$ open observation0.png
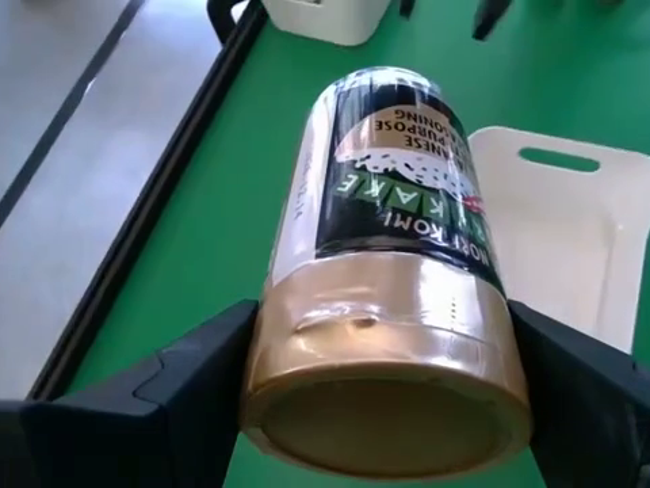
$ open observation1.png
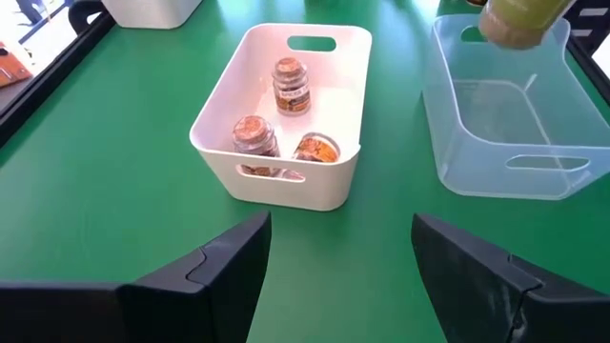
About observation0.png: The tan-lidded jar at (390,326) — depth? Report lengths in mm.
I'd estimate 72 millimetres.

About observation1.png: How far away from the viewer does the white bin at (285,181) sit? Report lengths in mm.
254 millimetres, roughly.

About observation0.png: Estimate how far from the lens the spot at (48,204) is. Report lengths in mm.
Somewhere near 1597 millimetres.

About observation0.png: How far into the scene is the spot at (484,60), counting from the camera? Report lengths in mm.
Approximately 447 millimetres.

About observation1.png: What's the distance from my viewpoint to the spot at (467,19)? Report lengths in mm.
I'd estimate 336 millimetres.

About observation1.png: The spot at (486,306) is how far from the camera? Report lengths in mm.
I'd say 64 millimetres.

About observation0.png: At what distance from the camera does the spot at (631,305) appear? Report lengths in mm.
Estimated at 328 millimetres.

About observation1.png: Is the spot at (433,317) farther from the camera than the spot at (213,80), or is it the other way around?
Probably the spot at (213,80).

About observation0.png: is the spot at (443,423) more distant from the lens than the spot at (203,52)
No.

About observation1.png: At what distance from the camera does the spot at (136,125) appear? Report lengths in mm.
382 millimetres, roughly.

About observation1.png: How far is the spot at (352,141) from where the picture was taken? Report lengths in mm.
341 millimetres, roughly.

